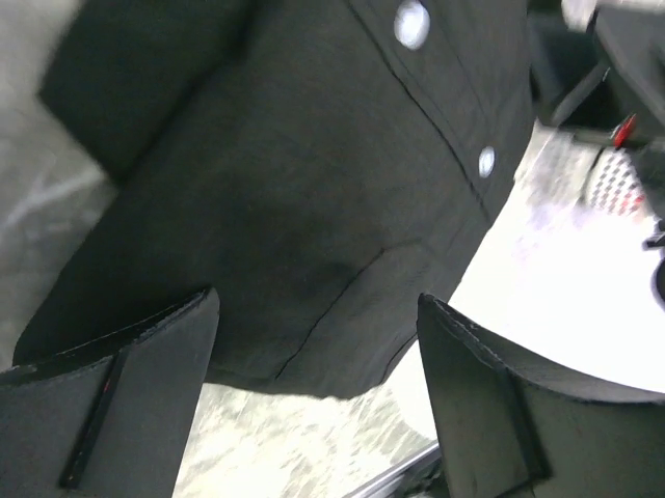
Give the coordinates of the white button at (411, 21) relative to where the fingertips meet when the gripper is closed, in centimeters, camera axes x forward, y right, z down. -> (-2.5, 3.1, -8.9)
